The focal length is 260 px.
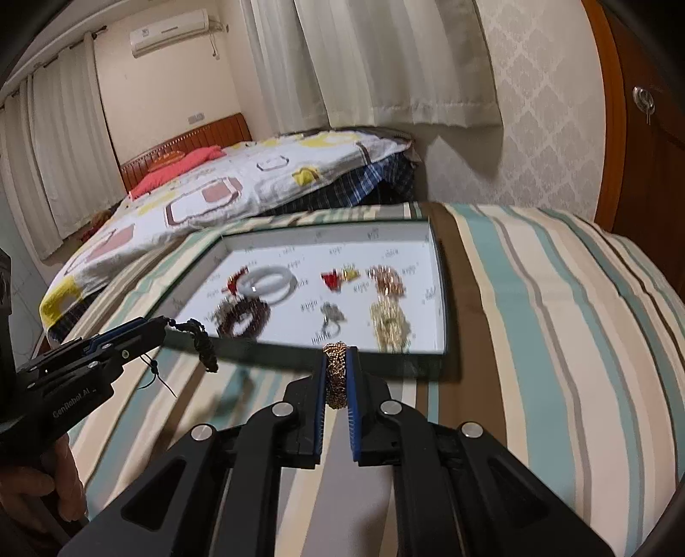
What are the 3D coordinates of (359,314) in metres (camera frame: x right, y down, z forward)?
(0.024, 0.020, 0.254)

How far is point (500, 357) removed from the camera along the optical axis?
0.18 metres

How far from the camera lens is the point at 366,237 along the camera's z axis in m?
0.35

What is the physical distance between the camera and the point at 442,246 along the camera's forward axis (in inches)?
12.29

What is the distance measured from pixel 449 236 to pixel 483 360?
0.643ft

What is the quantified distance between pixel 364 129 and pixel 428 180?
375mm

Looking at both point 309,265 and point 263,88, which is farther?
point 263,88

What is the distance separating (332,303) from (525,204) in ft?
2.51

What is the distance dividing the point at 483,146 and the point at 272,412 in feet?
3.01

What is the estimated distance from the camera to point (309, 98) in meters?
1.09

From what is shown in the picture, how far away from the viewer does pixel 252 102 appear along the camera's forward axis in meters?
1.93

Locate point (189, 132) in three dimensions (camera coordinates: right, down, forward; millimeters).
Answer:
(-1463, -1630, 1979)

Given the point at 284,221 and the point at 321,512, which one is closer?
the point at 321,512

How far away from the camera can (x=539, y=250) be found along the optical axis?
27.0 cm

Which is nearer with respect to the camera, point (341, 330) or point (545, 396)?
point (545, 396)

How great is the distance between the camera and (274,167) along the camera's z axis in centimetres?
81.2

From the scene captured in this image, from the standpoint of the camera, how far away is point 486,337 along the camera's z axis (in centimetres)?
19.8
